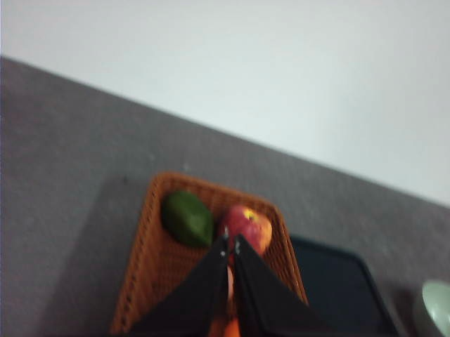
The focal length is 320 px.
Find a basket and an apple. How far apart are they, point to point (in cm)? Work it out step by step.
Basket: pixel (159, 263), depth ≈ 38.3 cm
Apple: pixel (242, 220), depth ≈ 39.6 cm
Difference across the image ≈ 11.1 cm
Depth difference = 39.6 - 38.3 = 1.3 cm
Total distance = √(difference across the image² + depth difference²) = √(11.1² + 1.3²) = 11.2 cm
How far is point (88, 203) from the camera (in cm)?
42.7
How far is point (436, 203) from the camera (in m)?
0.962
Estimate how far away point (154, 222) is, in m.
0.375
